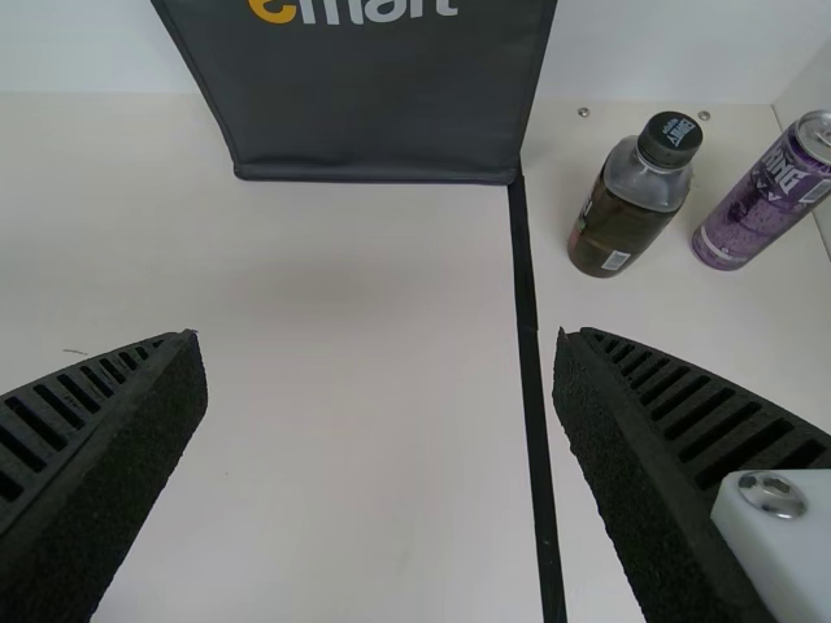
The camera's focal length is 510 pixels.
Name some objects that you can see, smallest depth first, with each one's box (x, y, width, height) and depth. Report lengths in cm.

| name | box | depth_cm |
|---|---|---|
| brown plastic bottle | [569, 112, 133, 166] | 38.2 |
| purple beverage can | [692, 110, 139, 160] | 38.5 |
| black emart bag | [152, 0, 404, 184] | 44.0 |

